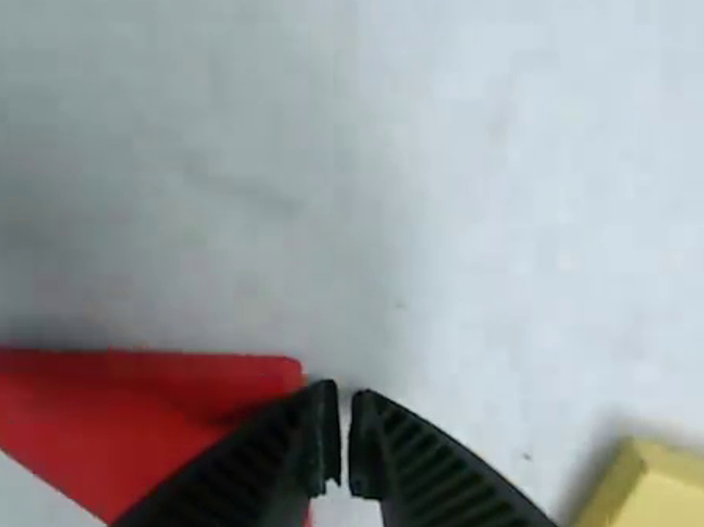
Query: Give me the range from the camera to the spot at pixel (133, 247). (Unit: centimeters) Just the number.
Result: 12.2
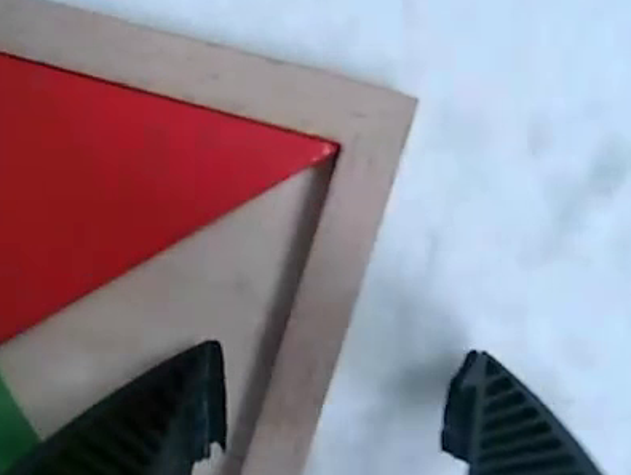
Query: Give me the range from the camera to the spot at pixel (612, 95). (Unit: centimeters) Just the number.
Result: 11.8
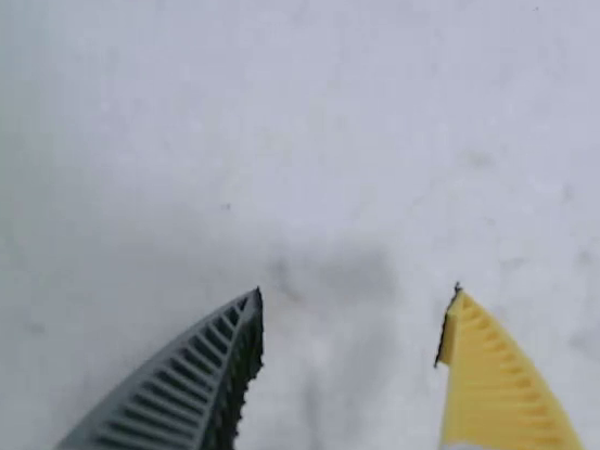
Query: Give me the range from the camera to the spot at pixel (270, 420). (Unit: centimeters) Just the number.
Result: 13.9
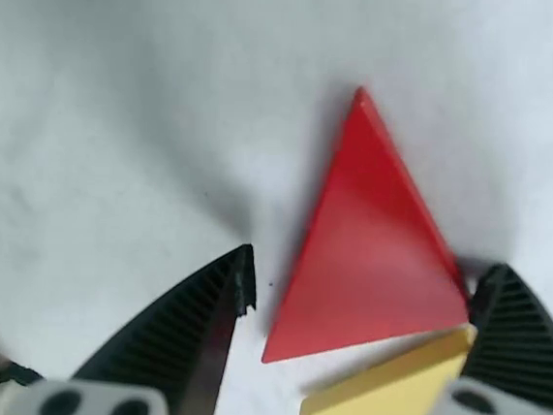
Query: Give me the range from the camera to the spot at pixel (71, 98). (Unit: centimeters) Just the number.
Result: 11.9
